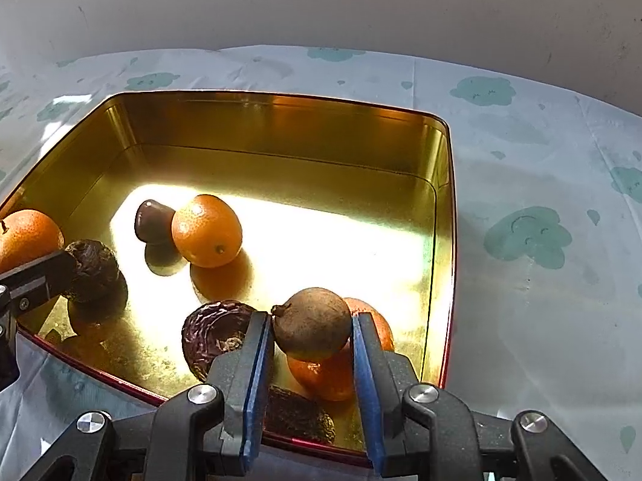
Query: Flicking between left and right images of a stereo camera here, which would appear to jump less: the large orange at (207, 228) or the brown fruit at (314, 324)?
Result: the large orange
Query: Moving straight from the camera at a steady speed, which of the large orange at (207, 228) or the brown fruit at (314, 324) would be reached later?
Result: the large orange
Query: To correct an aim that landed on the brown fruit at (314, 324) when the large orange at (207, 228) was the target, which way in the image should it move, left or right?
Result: left
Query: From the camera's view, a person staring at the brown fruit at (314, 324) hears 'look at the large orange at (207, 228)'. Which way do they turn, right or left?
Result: left
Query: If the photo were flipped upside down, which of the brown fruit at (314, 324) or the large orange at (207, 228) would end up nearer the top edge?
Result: the brown fruit
